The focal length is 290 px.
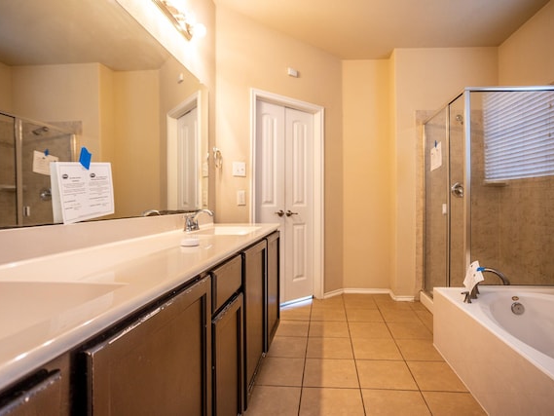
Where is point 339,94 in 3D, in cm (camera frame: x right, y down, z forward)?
(69, -124, 315)

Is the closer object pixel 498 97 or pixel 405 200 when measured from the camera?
pixel 498 97

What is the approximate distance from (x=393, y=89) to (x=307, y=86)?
0.93m

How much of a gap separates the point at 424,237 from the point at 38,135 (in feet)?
9.92

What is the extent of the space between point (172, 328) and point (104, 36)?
1.13m

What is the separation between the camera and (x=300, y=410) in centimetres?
142

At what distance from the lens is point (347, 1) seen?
229 cm

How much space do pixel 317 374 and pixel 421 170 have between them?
7.18ft

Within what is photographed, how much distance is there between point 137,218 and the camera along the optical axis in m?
1.34

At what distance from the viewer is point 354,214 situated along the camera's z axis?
3196 mm

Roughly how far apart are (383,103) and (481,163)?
1210 mm

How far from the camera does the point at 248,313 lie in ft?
4.34

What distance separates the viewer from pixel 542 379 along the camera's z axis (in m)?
0.97

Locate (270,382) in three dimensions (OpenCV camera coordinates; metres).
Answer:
(-0.04, 1.00, 1.65)

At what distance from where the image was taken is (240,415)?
4.04 feet

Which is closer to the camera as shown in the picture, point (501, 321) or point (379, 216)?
point (501, 321)

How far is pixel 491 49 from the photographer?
9.43 feet

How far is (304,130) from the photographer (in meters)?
2.95

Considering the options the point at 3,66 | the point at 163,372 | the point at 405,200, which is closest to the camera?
the point at 163,372

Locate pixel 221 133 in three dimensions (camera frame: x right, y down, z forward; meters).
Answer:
(-0.46, -0.61, 2.40)

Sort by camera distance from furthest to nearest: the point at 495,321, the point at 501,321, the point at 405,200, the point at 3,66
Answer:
the point at 405,200 > the point at 501,321 > the point at 495,321 > the point at 3,66

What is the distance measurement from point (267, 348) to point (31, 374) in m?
1.48

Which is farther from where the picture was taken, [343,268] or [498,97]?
[343,268]
